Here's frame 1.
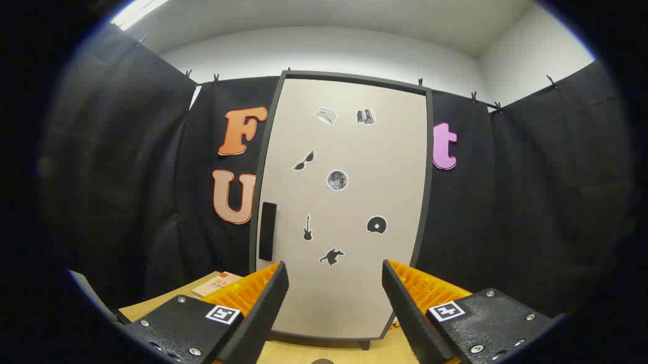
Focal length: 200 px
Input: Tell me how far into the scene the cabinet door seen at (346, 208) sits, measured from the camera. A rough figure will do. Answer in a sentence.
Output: The estimated depth of the cabinet door seen at (346, 208) from the camera is 0.41 meters.
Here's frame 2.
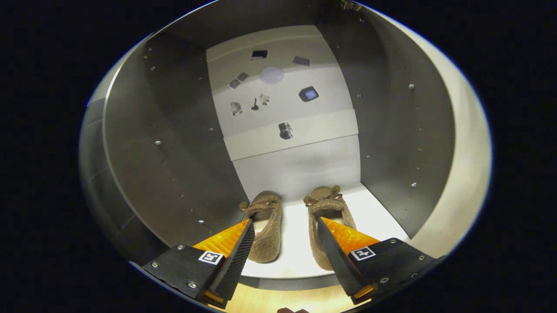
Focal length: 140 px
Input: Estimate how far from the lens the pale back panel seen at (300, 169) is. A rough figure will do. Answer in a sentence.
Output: The distance from the camera to the pale back panel seen at (300, 169) is 0.36 meters.
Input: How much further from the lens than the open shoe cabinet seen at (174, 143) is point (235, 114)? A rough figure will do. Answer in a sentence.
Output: Subtracting the depth of the open shoe cabinet seen at (174, 143) from that of point (235, 114) gives 0.15 meters.
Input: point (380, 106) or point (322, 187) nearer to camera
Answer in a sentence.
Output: From the camera's viewpoint, the closer of point (380, 106) and point (322, 187) is point (380, 106).
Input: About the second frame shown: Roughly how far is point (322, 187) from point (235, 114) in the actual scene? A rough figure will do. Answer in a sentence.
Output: Going straight from point (322, 187) to point (235, 114) covers 0.30 meters.
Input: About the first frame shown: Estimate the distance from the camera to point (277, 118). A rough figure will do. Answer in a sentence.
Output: Point (277, 118) has a depth from the camera of 0.43 meters.
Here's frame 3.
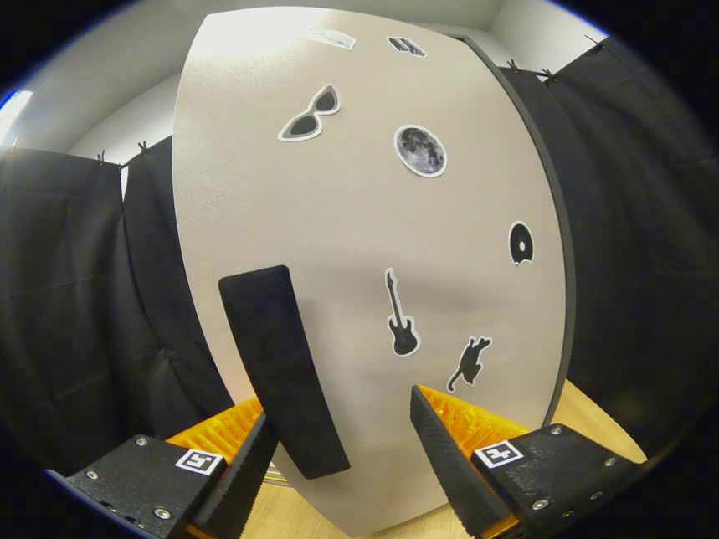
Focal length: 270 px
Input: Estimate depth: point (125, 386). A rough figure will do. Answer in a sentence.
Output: Seen from the camera, point (125, 386) lies at a depth of 0.64 meters.
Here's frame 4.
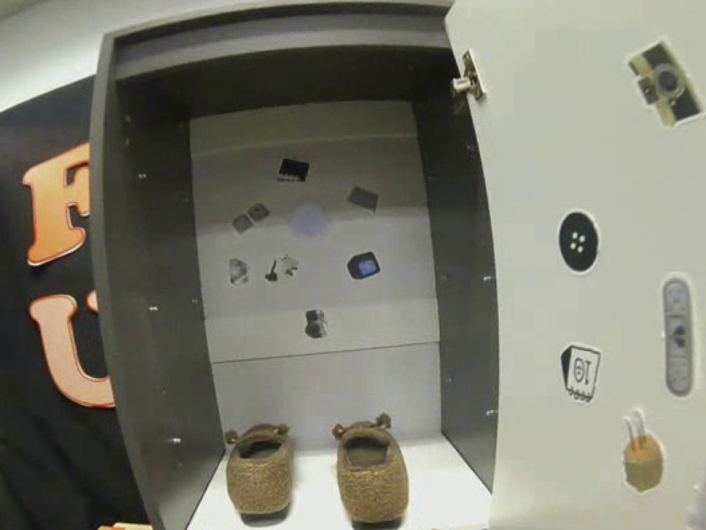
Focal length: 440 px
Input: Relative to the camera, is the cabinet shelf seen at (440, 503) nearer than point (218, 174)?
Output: yes
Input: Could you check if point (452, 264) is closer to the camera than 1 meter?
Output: yes
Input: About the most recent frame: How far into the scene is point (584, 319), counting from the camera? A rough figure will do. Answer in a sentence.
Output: The camera sees point (584, 319) at a depth of 0.25 meters.
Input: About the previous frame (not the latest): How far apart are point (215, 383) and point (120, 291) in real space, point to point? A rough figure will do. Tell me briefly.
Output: Straight-line distance, point (215, 383) to point (120, 291): 0.56 meters.
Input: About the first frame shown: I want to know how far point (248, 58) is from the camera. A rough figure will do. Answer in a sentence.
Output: Looking through the camera, point (248, 58) is about 1.24 meters away.
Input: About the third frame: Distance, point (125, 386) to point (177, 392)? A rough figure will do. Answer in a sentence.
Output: Measured point to point, point (125, 386) and point (177, 392) are 0.23 meters apart.
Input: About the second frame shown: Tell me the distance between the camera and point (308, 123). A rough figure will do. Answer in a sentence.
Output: Seen from the camera, point (308, 123) lies at a depth of 0.32 meters.
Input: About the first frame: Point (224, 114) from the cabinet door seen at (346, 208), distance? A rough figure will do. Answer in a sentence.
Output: distance from point (224, 114) to the cabinet door seen at (346, 208) is roughly 1.00 meters
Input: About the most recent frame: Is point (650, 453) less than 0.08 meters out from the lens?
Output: no
